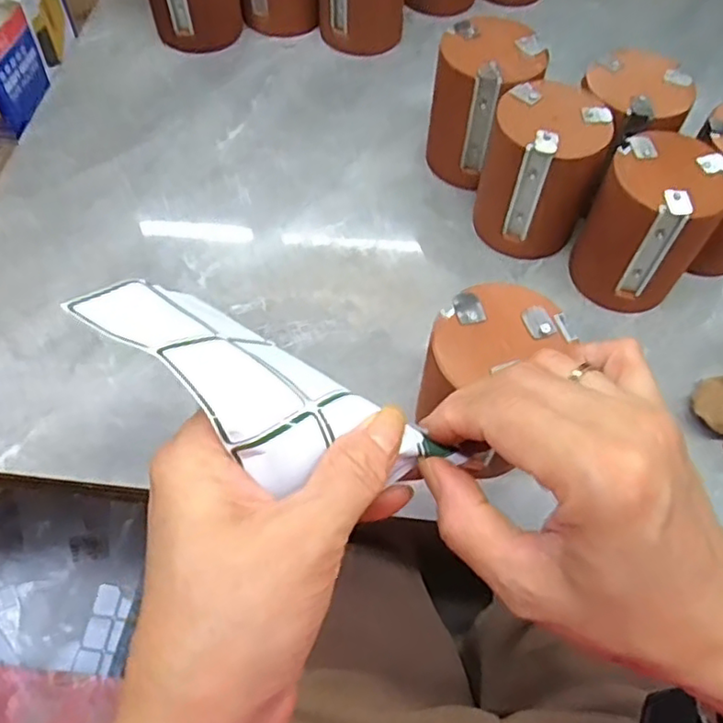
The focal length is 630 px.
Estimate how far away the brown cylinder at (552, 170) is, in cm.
46.5
